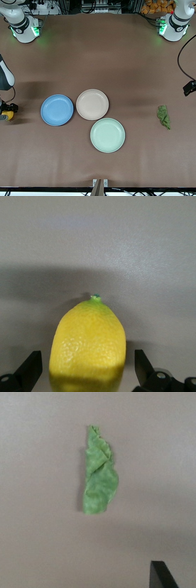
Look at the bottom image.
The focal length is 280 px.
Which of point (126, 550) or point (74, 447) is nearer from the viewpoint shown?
point (74, 447)

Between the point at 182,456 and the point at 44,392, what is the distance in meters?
0.264

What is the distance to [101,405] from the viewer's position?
1.532 feet

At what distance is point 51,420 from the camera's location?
18.32 inches

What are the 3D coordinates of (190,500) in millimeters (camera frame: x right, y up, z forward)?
(166, -18, 504)

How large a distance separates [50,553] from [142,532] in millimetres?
172

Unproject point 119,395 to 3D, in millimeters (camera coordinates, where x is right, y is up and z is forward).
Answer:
(37, 164, 466)

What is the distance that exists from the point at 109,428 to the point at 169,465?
125 mm

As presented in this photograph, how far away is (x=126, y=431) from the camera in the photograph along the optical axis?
1.566 ft

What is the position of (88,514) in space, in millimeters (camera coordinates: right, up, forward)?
(-18, -43, 496)

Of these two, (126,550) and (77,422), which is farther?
(126,550)

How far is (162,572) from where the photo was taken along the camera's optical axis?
5.44 inches

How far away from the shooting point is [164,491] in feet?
1.635

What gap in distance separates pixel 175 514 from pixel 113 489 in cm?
12.3

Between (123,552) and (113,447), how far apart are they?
0.190 metres

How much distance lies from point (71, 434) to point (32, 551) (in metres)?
0.222

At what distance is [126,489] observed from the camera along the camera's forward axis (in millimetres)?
494

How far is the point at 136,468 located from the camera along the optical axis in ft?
1.604

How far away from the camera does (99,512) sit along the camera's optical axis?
1.582 ft

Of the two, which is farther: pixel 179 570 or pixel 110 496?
pixel 179 570

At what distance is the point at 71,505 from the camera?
492mm
